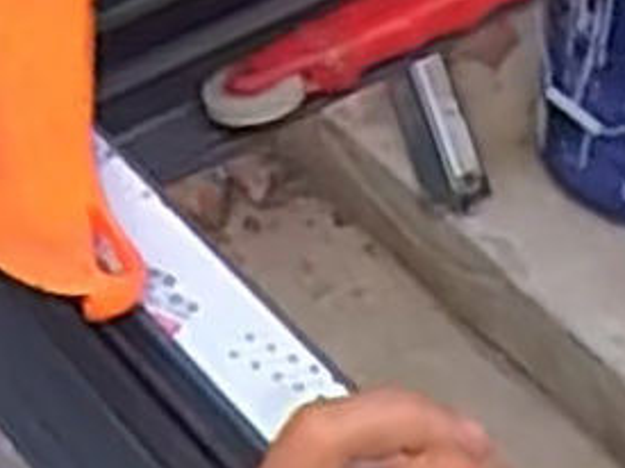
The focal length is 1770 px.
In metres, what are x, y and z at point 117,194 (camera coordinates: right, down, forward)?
(-0.051, -0.011, 0.479)

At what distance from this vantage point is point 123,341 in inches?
17.97

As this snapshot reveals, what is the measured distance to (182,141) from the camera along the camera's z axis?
1.982 feet

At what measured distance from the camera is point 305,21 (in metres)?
0.606

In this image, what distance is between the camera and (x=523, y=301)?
5.826 feet

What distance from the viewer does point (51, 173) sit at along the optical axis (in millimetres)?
453

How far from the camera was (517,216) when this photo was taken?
72.27 inches

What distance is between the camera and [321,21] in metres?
0.605

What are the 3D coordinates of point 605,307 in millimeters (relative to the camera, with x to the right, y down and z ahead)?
(300, 76, 1799)

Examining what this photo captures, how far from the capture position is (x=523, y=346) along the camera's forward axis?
1776 mm

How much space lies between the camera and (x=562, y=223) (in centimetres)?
182.7

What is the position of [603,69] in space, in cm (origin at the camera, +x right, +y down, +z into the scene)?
(27.9, -15.9, 168.6)
